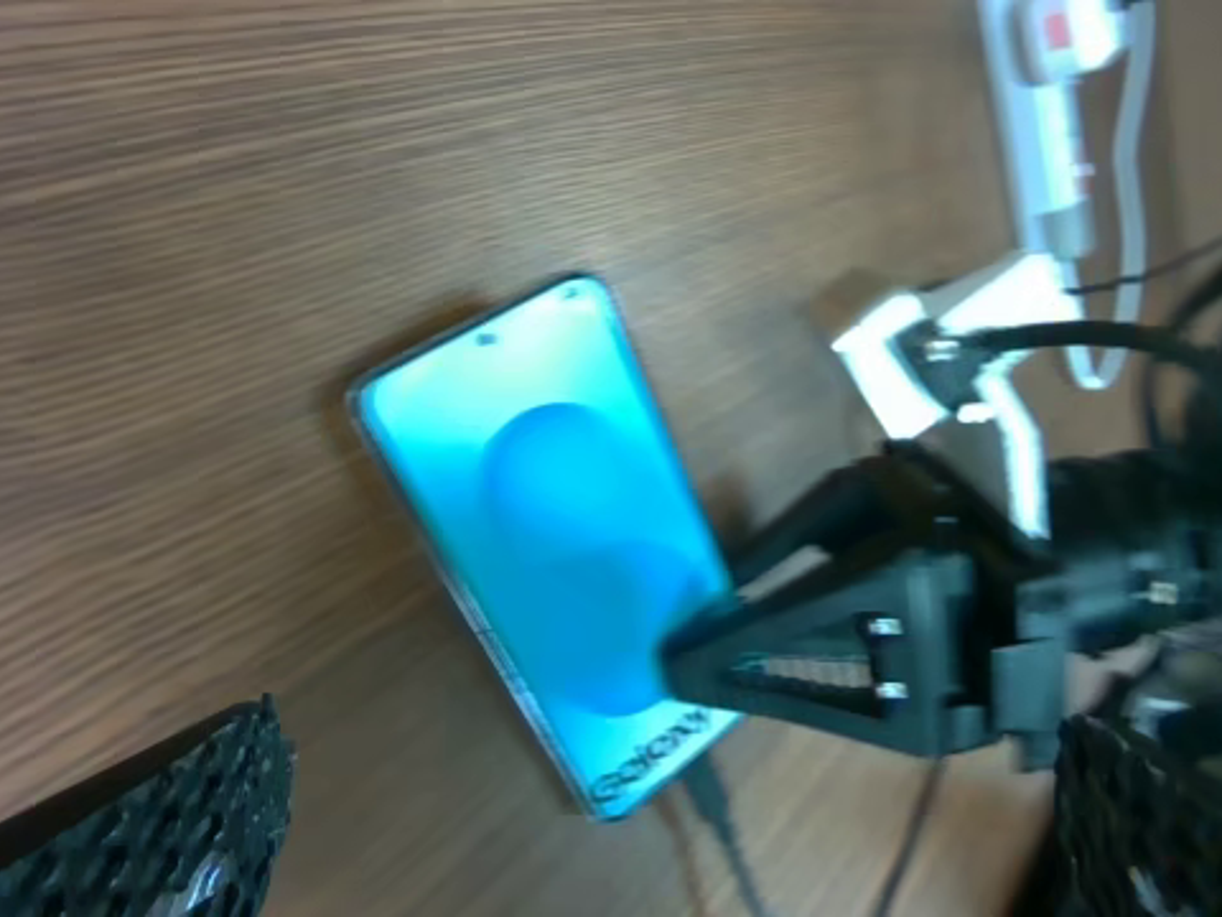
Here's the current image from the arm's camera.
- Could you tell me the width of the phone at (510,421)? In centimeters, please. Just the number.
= 6.9
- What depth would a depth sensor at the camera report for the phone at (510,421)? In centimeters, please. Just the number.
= 20.1
